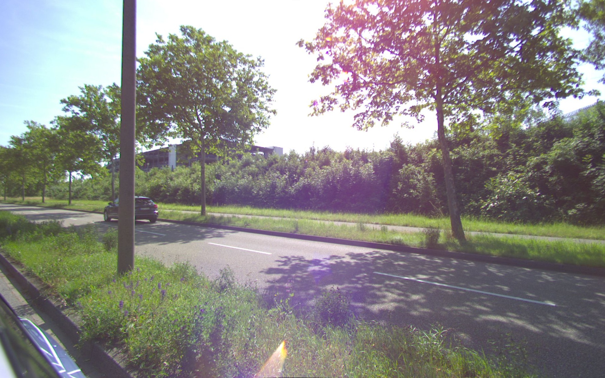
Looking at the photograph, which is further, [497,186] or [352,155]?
[352,155]

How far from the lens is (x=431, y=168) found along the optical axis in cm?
2368

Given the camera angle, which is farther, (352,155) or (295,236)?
(352,155)

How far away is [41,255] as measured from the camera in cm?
627

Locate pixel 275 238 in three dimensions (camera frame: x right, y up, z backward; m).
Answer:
(-0.85, -1.85, -11.83)

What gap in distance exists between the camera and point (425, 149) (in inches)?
1064

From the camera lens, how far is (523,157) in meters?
20.8

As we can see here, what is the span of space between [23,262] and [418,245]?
9.18 metres

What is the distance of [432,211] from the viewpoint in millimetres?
20712

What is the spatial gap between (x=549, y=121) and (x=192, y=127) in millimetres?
25122

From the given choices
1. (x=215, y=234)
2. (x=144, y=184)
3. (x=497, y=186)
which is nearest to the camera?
(x=215, y=234)

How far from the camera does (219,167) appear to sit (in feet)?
162

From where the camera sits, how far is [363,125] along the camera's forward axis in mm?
12476

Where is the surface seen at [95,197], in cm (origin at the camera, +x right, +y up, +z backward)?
(-4149, -191, -6439)

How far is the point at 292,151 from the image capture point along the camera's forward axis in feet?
125

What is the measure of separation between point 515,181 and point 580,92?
35.6 feet

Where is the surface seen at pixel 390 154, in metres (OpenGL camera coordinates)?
(7.75, 2.75, -26.29)

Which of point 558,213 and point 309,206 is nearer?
point 558,213

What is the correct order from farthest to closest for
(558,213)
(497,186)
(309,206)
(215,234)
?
1. (309,206)
2. (497,186)
3. (558,213)
4. (215,234)

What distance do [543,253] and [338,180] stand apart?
766 inches

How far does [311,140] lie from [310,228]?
25.0m

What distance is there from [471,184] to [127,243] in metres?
20.4

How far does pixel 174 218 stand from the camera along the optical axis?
1971 cm
